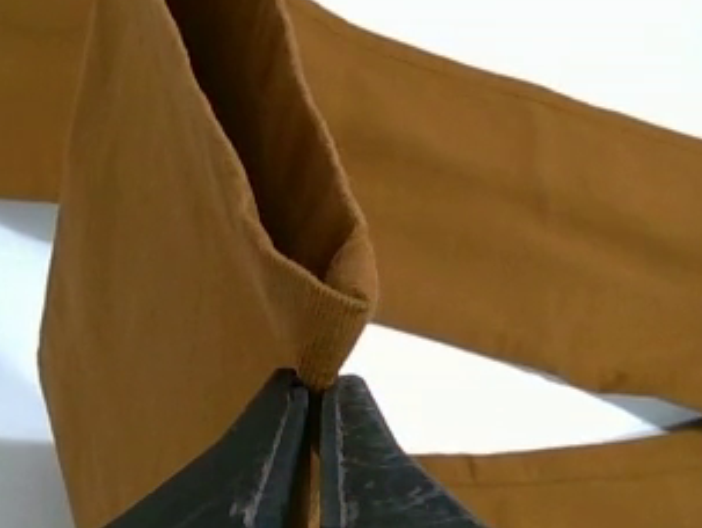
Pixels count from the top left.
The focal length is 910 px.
**If you stretched a string from the point at (x=573, y=144) straight to the point at (x=260, y=1), how long would it be? (in m) Tell me briefly.**
Around 0.47 m, point to point.

**Say how far the point at (x=40, y=172) is from the point at (x=3, y=47). (in m) Answer in a sentence.**
The distance is about 0.08 m.

**Can you tell how far the point at (x=573, y=144) is from the camera? (in m) Tell me briefly.**
Looks like 0.63 m.

**Going by depth from the camera, is the point at (x=3, y=47) the nearer one relative to the point at (x=281, y=274)? True or false?**
false

**Depth difference? the point at (x=40, y=172) vs. the point at (x=260, y=1). (in m) Tell me briefly.**
0.28 m behind.

**Judge whether the point at (x=237, y=506) lies more than 0.06 m away from the camera. True or false?**
true

**What is the distance between the point at (x=281, y=274) and the point at (x=647, y=195), measured point to point? (in m) Answer in a sentence.**
The distance is about 0.55 m.

**Report the depth value at the point at (x=647, y=195). (in m) Tell me briefly.**
Maybe 0.64 m.

